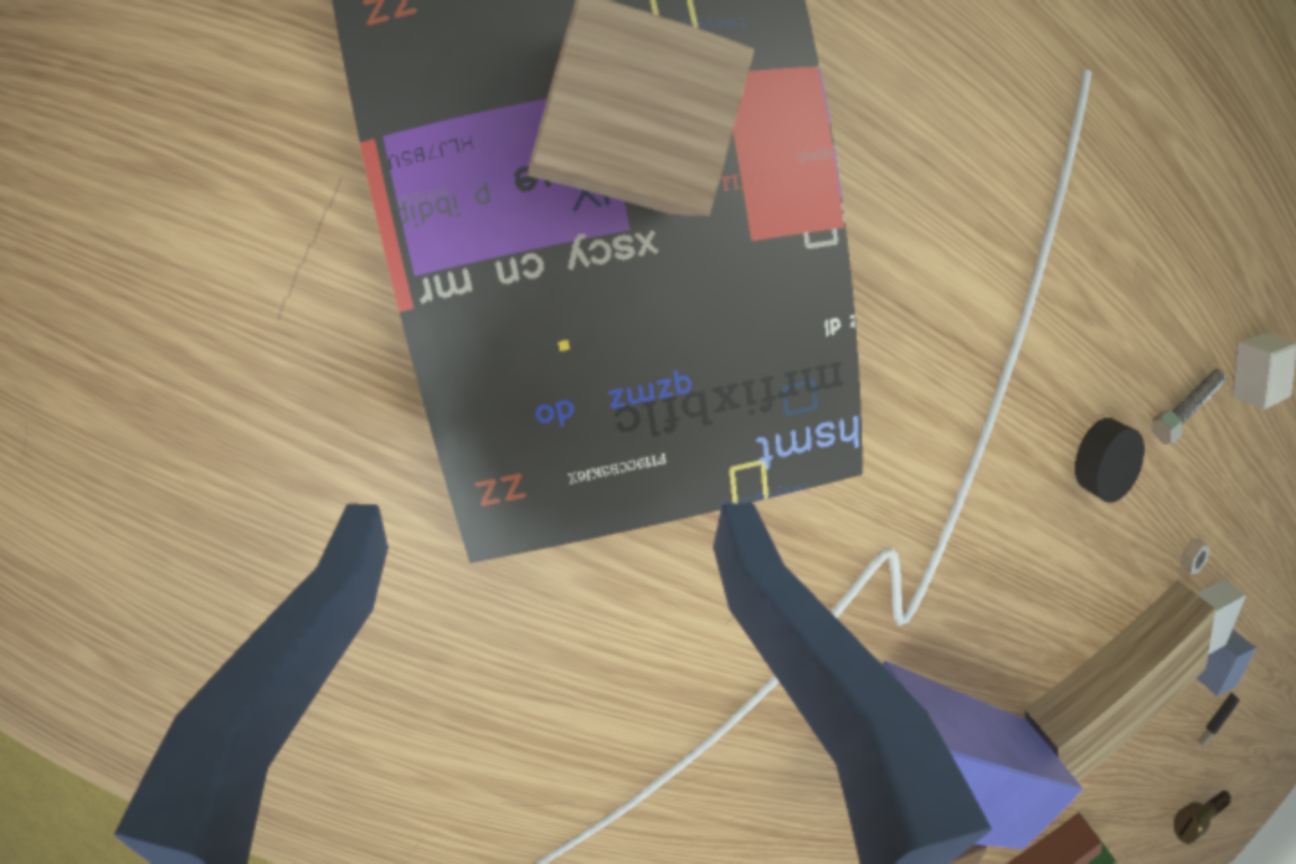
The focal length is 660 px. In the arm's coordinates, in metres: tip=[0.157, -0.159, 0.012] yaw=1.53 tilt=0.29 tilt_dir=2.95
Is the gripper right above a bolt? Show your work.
Bolt: pixel (1172, 418)
Going straight down, the gripper lands at: (544, 467)
Offset right in the picture ≈ 0.257 m
Offset up in the picture ≈ 0.010 m
Picture right, in the arm's axes = (cos(yaw), sin(yaw)) = (cos(1.53), sin(1.53)) = (0.041, 0.999)
Picture up, in the arm's axes = (-sin(yaw), cos(yaw)) = (-0.999, 0.041)
Move = offset right × picture right + offset up × picture up = 0.257 × (0.041, 0.999) + 0.010 × (-0.999, 0.041) = (0.001, 0.257) m
New position = tip + move = (0.157, -0.159) + (0.001, 0.257) = (0.158, 0.098) m
Length of the move = √(0.001² + 0.257²) = 0.257 m
Lined up (within 0.02 m)? 0.257 ≥ 0.02, so no
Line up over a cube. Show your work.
Cube: pixel (641, 108)
Going straight down, the gripper lands at: (544, 467)
Offset right in the picture ≈ 0.017 m
Offset up in the picture ≈ 0.087 m
Picture right, in the arm's axes = (cos(yaw), sin(yaw)) = (cos(1.53), sin(1.53)) = (0.041, 0.999)
Picture up, in the arm's axes = (-sin(yaw), cos(yaw)) = (-0.999, 0.041)
Move = offset right × picture right + offset up × picture up = 0.017 × (0.041, 0.999) + 0.087 × (-0.999, 0.041) = (-0.086, 0.021) m
New position = tip + move = (0.157, -0.159) + (-0.086, 0.021) = (0.071, -0.138) m
Length of the move = √((-0.086)² + 0.021²) = 0.089 m
Already lined up (within 0.02 m)? 0.089 ≥ 0.02, so no
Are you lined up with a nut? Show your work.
Nut: pixel (1196, 557)
Going straight down, the gripper lands at: (544, 467)
Offset right in the picture ≈ 0.326 m
Offset up in the picture ≈ -0.064 m
Picture right, in the arm's axes = (cos(yaw), sin(yaw)) = (cos(1.53), sin(1.53)) = (0.041, 0.999)
Picture up, in the arm's axes = (-sin(yaw), cos(yaw)) = (-0.999, 0.041)
Move = offset right × picture right + offset up × picture up = 0.326 × (0.041, 0.999) + (-0.064) × (-0.999, 0.041) = (0.077, 0.323) m
New position = tip + move = (0.157, -0.159) + (0.077, 0.323) = (0.234, 0.164) m
Length of the move = √(0.077² + 0.323²) = 0.332 m
Lined up (within 0.02 m)? 0.332 ≥ 0.02, so no
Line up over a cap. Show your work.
Cap: pixel (1109, 459)
Going straight down, the gripper lands at: (544, 467)
Offset right in the picture ≈ 0.210 m
Offset up in the picture ≈ -0.003 m
Picture right, in the arm's axes = (cos(yaw), sin(yaw)) = (cos(1.53), sin(1.53)) = (0.041, 0.999)
Picture up, in the arm's axes = (-sin(yaw), cos(yaw)) = (-0.999, 0.041)
Move = offset right × picture right + offset up × picture up = 0.210 × (0.041, 0.999) + (-0.003) × (-0.999, 0.041) = (0.012, 0.210) m
New position = tip + move = (0.157, -0.159) + (0.012, 0.210) = (0.169, 0.051) m
Length of the move = √(0.012² + 0.210²) = 0.210 m
Already lined up (within 0.02 m)? 0.210 ≥ 0.02, so no
